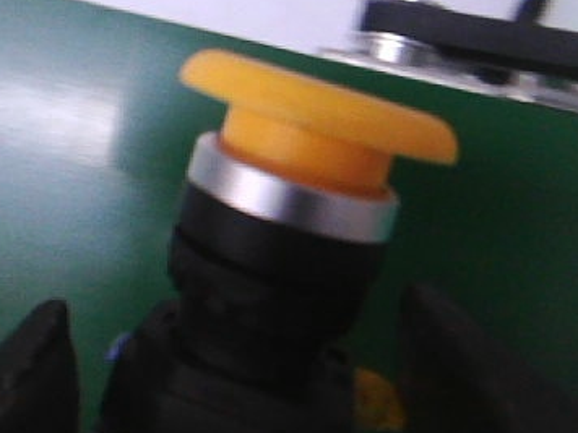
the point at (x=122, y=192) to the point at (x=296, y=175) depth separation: 4.0in
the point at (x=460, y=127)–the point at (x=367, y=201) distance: 4.5in
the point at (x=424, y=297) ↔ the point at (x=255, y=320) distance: 1.0in
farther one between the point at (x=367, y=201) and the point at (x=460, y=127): the point at (x=460, y=127)
